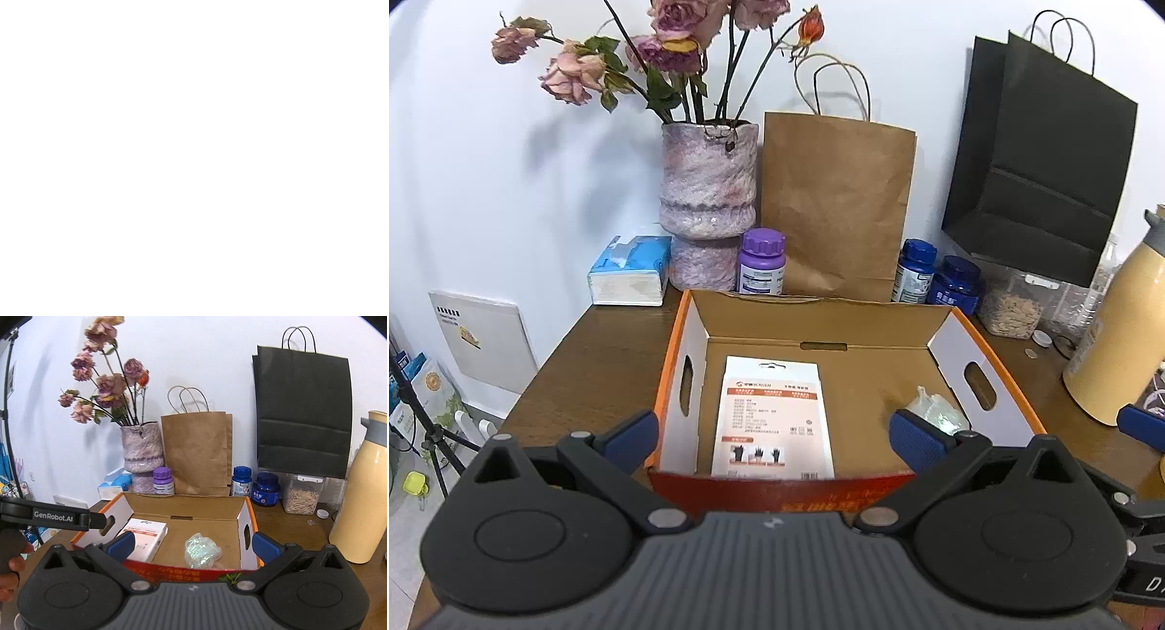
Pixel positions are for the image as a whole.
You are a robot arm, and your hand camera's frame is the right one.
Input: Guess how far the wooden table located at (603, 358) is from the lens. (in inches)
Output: 15.0 in
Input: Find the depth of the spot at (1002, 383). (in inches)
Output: 12.4 in
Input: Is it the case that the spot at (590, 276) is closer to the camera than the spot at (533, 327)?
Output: Yes
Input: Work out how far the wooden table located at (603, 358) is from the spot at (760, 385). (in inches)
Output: 7.4 in
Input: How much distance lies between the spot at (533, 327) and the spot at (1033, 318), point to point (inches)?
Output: 40.6 in
